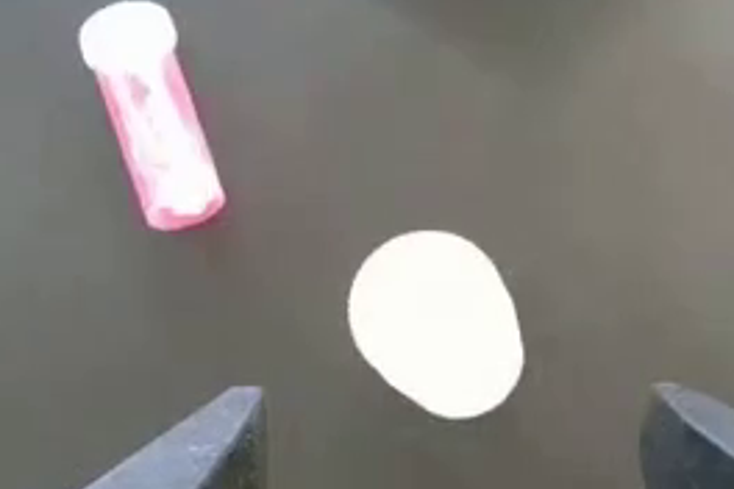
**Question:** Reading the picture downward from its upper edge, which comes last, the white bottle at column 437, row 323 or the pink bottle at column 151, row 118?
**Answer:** the white bottle

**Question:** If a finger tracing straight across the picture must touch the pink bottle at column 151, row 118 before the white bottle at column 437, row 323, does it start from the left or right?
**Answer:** left

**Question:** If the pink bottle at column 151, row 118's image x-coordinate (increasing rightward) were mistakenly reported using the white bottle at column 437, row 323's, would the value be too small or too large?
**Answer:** too large

